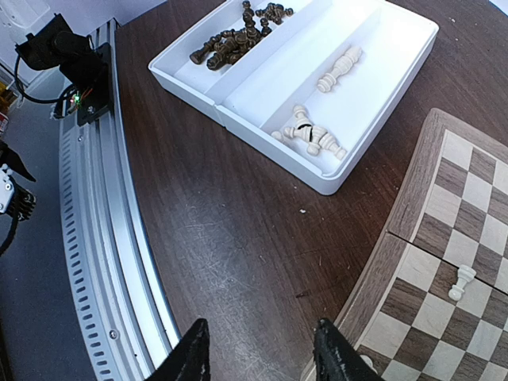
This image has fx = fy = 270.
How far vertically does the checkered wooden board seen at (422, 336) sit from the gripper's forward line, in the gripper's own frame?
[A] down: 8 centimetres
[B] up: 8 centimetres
[A] down: 8 centimetres
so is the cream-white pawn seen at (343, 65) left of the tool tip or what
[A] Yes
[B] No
[B] No
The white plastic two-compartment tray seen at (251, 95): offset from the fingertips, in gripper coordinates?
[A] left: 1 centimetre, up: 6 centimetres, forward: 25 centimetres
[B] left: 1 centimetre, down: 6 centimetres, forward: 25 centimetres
[A] left: 1 centimetre, up: 6 centimetres, forward: 25 centimetres
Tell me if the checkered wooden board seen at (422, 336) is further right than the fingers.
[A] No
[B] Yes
[B] Yes
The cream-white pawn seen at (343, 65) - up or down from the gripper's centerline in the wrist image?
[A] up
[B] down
[A] up
